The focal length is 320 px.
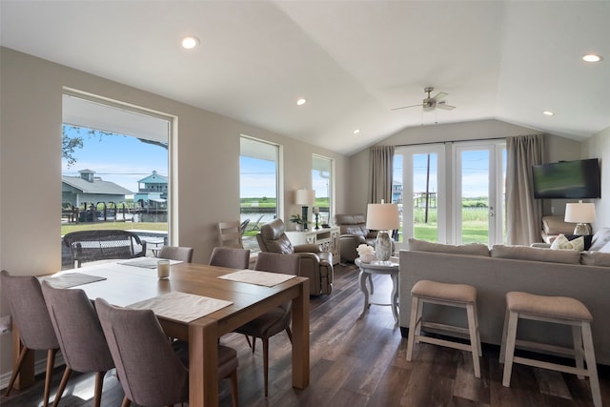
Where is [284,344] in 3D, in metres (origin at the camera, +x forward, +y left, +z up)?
(2.88, 0.18, -1.27)

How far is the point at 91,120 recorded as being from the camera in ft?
9.84

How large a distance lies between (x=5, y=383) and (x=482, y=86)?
6.08 metres

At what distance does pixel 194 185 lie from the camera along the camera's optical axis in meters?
3.88

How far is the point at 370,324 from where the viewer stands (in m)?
3.34

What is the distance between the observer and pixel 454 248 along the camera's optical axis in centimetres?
286

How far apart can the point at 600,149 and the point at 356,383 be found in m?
5.37

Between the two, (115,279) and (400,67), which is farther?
(400,67)

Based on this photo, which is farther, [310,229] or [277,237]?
[310,229]

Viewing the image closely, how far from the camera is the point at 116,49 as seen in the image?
264 centimetres

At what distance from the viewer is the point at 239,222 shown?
4.53m

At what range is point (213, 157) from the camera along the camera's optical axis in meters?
4.13

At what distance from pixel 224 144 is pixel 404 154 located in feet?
15.6

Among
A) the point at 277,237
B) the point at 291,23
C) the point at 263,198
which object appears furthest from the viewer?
the point at 263,198

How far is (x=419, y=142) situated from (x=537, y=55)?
13.9 ft

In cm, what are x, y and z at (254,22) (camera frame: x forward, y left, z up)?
(280, 44, 158)

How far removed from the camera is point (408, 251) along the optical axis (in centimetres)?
303

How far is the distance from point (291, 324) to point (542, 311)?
171 centimetres

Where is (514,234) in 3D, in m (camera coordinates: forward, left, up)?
(6.29, -4.10, -0.60)

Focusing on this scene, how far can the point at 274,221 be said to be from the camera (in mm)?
4586

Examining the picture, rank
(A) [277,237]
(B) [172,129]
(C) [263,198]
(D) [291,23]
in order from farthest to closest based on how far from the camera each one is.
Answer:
(C) [263,198] > (A) [277,237] > (B) [172,129] > (D) [291,23]

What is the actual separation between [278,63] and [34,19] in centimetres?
205

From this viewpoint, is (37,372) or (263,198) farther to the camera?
(263,198)
